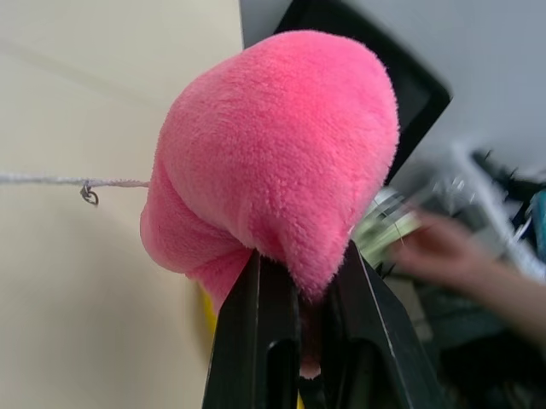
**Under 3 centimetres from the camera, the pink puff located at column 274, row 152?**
No

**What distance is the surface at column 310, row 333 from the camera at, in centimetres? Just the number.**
6.6

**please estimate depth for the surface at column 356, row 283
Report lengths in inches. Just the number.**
2.5

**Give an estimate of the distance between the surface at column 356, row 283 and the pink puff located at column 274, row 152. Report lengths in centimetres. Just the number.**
2.9

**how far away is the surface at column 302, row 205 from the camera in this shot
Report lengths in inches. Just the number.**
2.4

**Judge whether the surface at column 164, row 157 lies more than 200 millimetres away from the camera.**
No

